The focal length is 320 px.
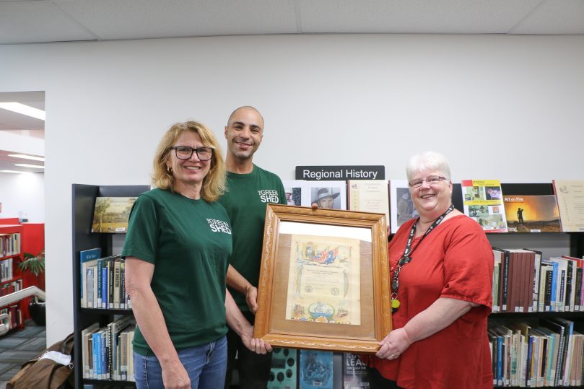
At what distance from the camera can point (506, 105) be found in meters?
2.61

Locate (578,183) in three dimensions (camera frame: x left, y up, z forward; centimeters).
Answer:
(-216, 8, 242)

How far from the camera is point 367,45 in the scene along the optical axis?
2603 mm

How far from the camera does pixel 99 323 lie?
2565mm

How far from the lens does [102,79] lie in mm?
2684

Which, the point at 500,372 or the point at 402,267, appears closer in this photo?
the point at 402,267

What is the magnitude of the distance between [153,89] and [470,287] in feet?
8.63

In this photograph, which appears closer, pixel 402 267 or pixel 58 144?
pixel 402 267

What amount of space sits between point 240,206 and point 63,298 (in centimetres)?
215

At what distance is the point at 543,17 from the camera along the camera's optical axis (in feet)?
7.76

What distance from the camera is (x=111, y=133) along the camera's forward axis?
8.80ft

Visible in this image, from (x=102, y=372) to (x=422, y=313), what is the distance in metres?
2.32

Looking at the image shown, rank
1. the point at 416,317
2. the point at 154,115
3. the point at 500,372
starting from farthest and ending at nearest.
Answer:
the point at 154,115 → the point at 500,372 → the point at 416,317

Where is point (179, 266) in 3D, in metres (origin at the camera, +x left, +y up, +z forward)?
(0.42, -0.27, 1.21)

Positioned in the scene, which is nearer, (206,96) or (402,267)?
(402,267)

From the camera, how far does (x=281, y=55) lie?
8.56ft

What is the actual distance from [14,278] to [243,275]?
5.15 meters

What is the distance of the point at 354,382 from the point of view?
2.29 metres

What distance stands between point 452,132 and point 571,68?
3.66 feet

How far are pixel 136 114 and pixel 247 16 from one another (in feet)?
3.96

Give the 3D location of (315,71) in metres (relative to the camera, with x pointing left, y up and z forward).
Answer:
(-0.19, 1.01, 2.61)

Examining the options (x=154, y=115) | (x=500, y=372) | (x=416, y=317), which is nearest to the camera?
(x=416, y=317)

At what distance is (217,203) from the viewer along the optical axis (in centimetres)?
145
